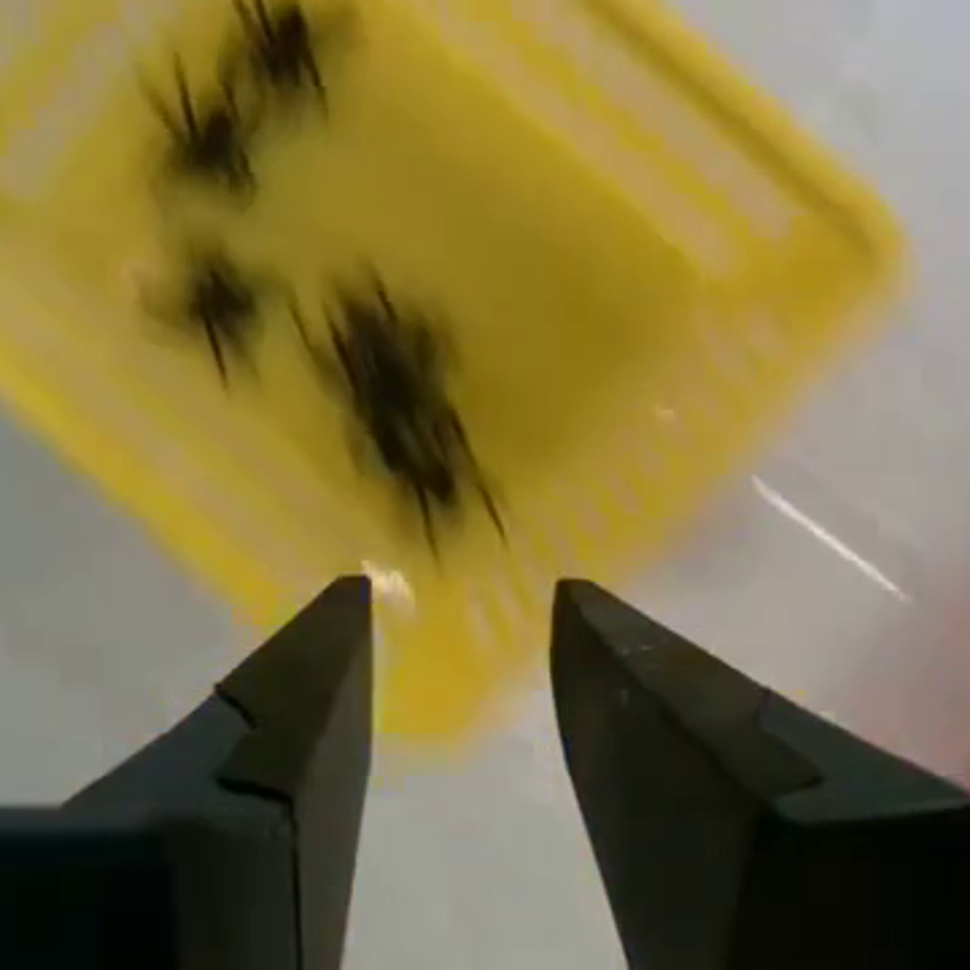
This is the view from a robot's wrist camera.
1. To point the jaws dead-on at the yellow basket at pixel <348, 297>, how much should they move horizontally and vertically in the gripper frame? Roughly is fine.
left 1 in and up 1 in
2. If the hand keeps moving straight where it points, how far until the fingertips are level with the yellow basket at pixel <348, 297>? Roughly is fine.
4 in
